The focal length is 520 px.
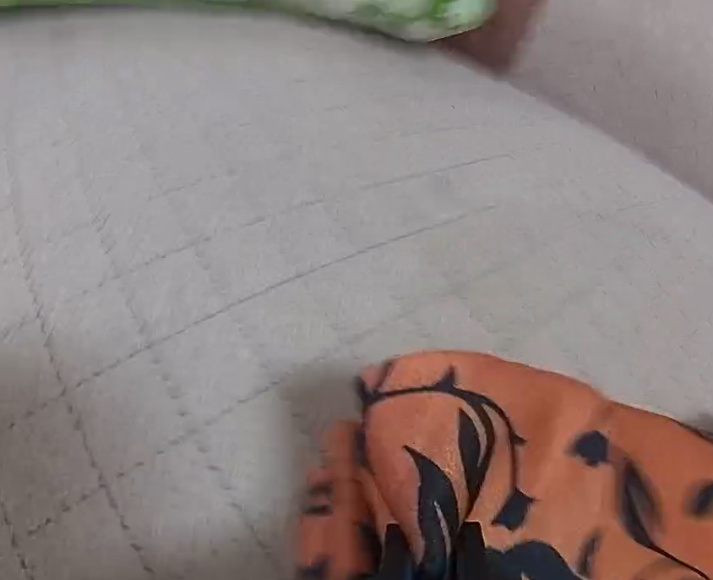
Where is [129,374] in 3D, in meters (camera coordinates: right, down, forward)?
(-0.079, 0.026, 0.165)

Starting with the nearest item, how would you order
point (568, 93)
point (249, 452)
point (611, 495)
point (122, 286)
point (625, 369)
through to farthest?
point (611, 495) < point (249, 452) < point (122, 286) < point (625, 369) < point (568, 93)

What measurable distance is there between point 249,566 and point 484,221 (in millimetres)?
218

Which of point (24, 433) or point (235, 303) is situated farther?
point (235, 303)

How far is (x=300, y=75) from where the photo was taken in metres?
0.331

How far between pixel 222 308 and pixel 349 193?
3.91 inches

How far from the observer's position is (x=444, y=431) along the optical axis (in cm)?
11.8

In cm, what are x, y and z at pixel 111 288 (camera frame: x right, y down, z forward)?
(-9.5, -0.5, 18.6)

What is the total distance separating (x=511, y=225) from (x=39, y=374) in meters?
0.251

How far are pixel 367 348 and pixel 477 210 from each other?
0.427 ft

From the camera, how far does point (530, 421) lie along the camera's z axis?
12.9 centimetres

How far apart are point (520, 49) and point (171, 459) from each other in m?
0.491

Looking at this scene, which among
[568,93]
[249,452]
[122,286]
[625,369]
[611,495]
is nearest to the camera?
[611,495]

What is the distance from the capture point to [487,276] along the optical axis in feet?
0.837

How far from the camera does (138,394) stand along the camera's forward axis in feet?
0.531

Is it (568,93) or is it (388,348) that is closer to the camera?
(388,348)

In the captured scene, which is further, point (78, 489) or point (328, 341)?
point (328, 341)

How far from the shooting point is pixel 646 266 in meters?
0.321

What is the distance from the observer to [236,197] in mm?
237

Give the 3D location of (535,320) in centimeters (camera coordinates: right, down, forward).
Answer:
(8.8, 1.3, 24.6)

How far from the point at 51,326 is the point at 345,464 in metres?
0.122

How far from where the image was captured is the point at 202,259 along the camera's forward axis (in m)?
0.207

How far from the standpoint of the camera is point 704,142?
18.94 inches
